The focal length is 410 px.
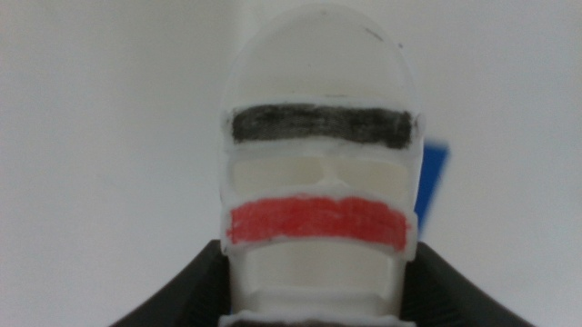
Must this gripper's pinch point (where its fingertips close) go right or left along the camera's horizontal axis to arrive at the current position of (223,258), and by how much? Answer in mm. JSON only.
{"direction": "left", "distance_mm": 24}

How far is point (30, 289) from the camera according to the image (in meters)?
0.265

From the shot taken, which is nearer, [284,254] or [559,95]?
[284,254]

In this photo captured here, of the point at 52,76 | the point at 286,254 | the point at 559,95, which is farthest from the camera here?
the point at 52,76

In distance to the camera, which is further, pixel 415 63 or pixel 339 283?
pixel 415 63

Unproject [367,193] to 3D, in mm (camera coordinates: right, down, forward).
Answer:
(17, 7, 91)

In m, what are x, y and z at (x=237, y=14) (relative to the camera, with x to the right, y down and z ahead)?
(-0.028, -0.078, 0.218)

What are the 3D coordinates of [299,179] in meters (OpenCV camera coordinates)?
(0.002, 0.004, 0.091)

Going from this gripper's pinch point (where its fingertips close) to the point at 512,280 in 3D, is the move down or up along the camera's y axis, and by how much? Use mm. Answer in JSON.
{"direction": "down", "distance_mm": 36}

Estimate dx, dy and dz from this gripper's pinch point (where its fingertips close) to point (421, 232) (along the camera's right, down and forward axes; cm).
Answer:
(6.8, 0.8, 11.8)

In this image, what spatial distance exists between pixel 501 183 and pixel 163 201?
0.193 meters

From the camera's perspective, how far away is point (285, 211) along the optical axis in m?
0.086

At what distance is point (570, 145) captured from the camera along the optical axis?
0.714ft

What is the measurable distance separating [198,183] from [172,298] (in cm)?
16.6

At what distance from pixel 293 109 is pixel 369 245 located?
0.110ft

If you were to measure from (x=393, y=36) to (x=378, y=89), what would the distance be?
13.3 centimetres

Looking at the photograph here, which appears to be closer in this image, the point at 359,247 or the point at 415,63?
the point at 359,247

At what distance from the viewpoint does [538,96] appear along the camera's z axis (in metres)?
0.214

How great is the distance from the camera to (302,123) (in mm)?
89

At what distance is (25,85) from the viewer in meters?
0.243

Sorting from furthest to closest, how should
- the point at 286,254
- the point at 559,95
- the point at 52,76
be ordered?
the point at 52,76
the point at 559,95
the point at 286,254

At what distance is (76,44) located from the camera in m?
0.234

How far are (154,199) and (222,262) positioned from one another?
0.518 ft

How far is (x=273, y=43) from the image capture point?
0.336ft

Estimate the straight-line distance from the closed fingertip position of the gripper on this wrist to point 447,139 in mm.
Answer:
138

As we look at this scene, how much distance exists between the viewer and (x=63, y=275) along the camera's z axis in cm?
25.9

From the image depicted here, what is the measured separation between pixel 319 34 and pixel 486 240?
0.185 metres
